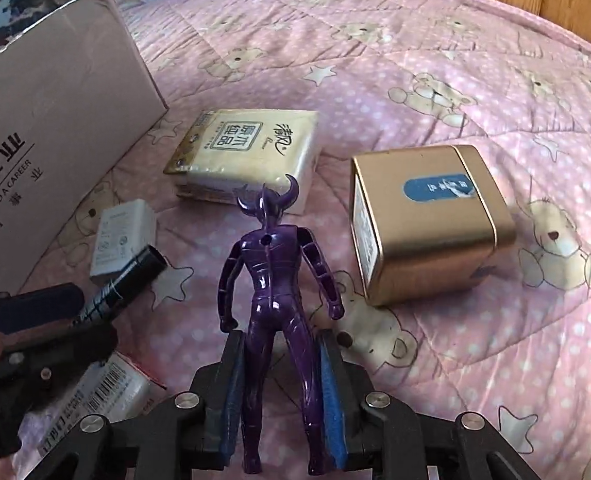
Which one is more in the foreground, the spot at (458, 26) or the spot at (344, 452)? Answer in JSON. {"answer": "spot at (344, 452)"}
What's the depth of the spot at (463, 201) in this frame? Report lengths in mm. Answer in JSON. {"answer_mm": 95}
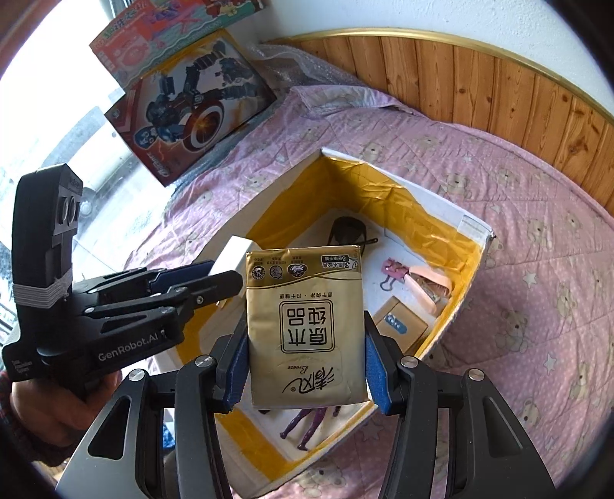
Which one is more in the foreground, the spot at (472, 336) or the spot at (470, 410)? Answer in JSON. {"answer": "spot at (470, 410)"}
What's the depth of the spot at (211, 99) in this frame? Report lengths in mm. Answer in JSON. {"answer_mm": 538}
